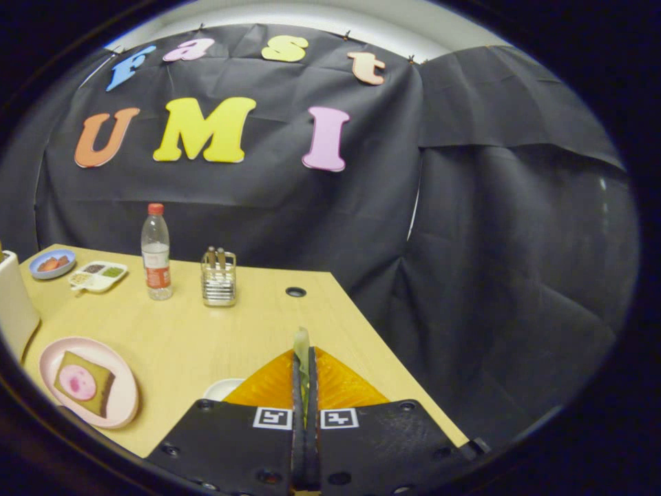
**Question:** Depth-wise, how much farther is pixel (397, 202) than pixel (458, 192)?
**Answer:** 20.9 cm

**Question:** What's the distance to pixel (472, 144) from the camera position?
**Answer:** 57.4 cm

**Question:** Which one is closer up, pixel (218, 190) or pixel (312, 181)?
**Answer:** Pixel (218, 190)

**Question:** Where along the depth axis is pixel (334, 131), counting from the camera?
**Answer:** 74.0 cm

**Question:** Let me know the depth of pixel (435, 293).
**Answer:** 73.6 cm

